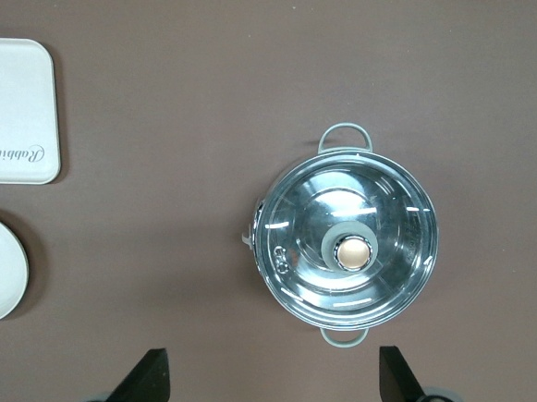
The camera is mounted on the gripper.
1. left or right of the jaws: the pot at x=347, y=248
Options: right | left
right
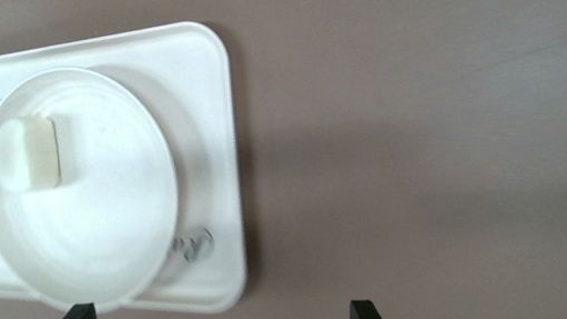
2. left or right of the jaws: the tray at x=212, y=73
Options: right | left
left
